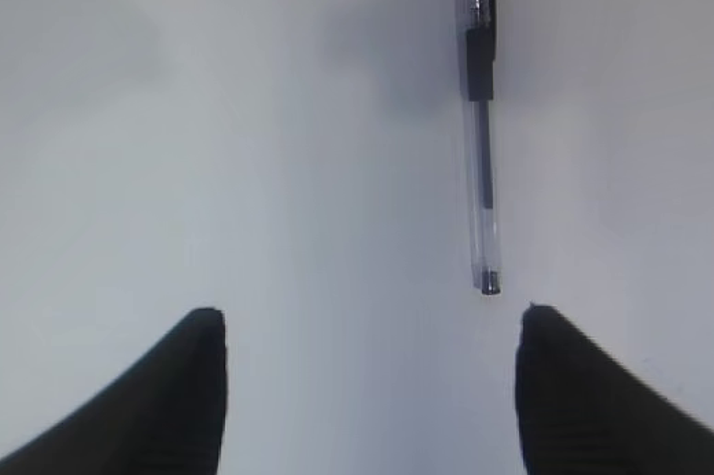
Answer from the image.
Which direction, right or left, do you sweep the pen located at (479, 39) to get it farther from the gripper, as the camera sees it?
Right.
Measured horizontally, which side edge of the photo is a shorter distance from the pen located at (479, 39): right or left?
Right.
